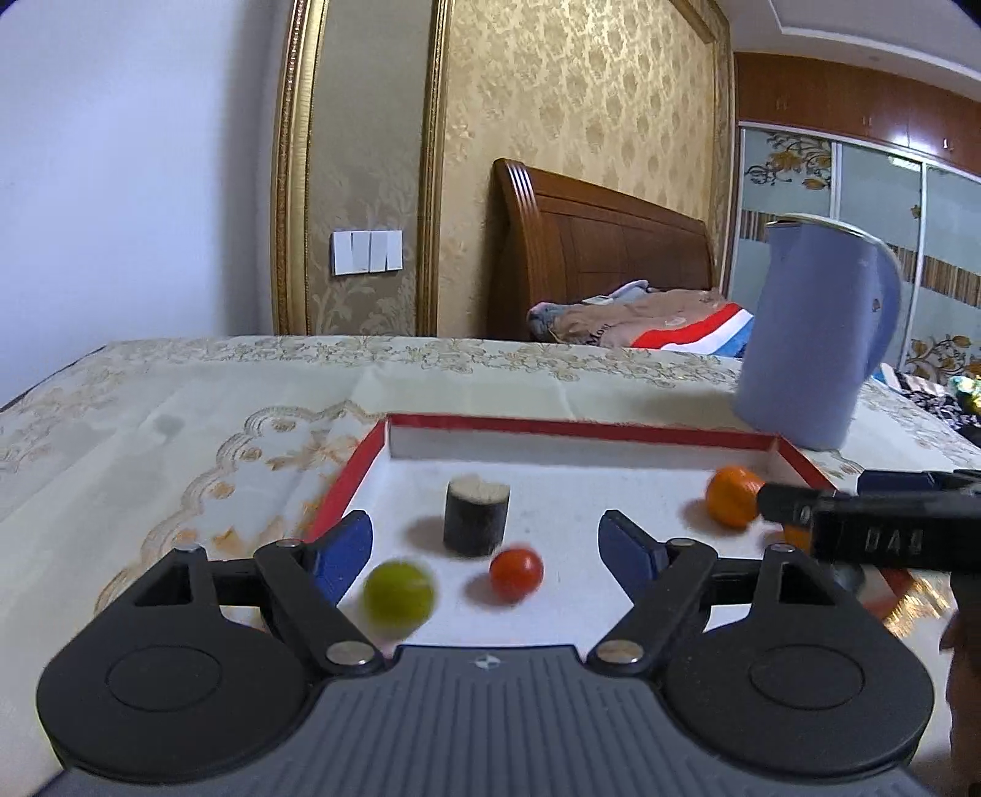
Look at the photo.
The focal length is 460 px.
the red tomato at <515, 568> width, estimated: 3 cm
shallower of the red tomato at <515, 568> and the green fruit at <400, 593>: The green fruit
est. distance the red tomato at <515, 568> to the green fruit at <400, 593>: 6 cm
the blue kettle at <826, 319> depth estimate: 35 cm
